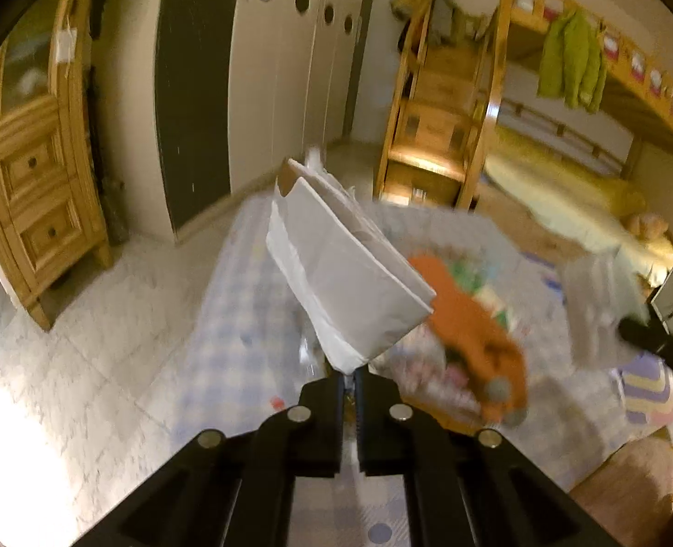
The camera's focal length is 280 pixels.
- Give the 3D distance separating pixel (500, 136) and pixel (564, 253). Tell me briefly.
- The vector from pixel (500, 136) to pixel (564, 253) has a length of 113.3 centimetres.
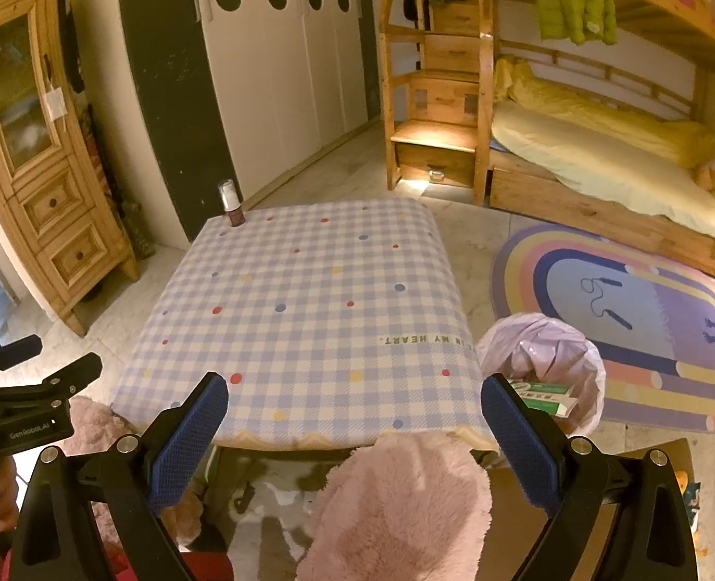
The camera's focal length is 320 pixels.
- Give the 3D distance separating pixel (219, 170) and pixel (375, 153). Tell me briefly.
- The vector from pixel (219, 170) to pixel (375, 153) has a length of 108.8 centimetres.
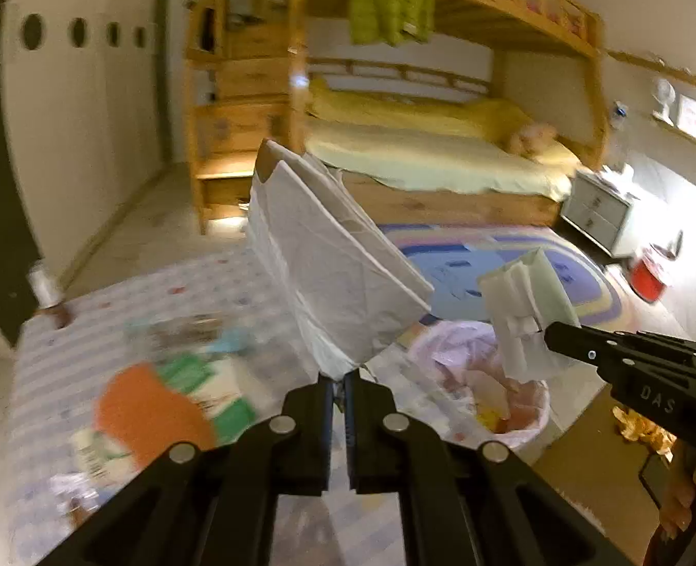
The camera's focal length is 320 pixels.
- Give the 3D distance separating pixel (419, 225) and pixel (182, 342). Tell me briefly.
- The vector from pixel (419, 225) to pixel (182, 342) has a length of 137.1 centimetres.
